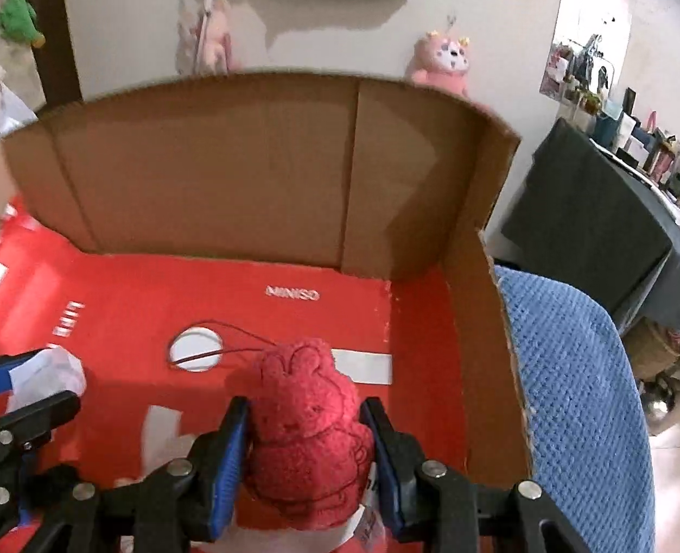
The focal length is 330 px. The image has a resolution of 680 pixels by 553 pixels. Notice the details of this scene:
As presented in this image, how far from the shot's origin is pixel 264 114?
16.1 centimetres

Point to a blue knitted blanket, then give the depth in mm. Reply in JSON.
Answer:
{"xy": [576, 406], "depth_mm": 186}

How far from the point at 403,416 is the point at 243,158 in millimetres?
173

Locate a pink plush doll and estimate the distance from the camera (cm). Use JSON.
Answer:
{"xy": [445, 61], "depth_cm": 76.9}

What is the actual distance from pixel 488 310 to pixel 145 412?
0.189 m

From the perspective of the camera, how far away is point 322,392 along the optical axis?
0.097 metres

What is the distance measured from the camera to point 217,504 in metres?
0.062

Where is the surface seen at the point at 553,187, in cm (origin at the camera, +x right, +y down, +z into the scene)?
(69.8, -30.9, 89.8)

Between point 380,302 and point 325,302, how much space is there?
3.7 centimetres

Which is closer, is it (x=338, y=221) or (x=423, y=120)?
(x=423, y=120)

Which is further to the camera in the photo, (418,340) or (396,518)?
(418,340)

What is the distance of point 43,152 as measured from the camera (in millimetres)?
161

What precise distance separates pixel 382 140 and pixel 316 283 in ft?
0.356

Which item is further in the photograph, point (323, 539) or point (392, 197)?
point (392, 197)

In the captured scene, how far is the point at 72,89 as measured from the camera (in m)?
0.885

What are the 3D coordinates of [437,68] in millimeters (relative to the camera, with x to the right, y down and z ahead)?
(290, -602, 791)

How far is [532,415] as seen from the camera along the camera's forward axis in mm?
180

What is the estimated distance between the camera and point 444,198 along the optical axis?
0.620 feet

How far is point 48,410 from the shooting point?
94 millimetres
